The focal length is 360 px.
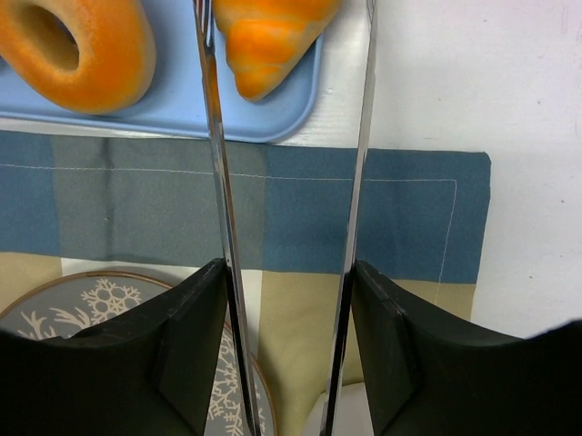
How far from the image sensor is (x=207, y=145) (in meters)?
0.226

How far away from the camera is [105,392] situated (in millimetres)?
57

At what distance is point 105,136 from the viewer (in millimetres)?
229

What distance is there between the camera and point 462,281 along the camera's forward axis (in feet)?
0.742

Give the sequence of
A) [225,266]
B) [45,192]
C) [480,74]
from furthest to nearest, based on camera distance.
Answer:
[45,192], [480,74], [225,266]

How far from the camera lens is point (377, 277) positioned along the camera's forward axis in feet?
0.386

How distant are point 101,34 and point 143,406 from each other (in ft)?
0.594

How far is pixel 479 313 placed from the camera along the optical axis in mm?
230

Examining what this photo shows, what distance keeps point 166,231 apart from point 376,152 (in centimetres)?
14.3

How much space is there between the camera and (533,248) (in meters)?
0.224

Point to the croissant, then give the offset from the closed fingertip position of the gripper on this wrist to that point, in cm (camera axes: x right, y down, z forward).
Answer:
[269, 35], offset (-0.9, -11.4, 3.4)

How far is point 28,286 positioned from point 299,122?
216 mm

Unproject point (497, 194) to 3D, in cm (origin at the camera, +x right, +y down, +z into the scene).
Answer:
(13.1, -1.4, 22.1)

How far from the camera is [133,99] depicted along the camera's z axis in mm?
205

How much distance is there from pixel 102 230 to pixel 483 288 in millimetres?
251

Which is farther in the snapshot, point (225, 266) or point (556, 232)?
point (556, 232)

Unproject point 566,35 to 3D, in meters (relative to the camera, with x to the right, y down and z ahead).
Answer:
(0.163, -0.106, 0.208)

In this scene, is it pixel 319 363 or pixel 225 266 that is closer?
pixel 225 266
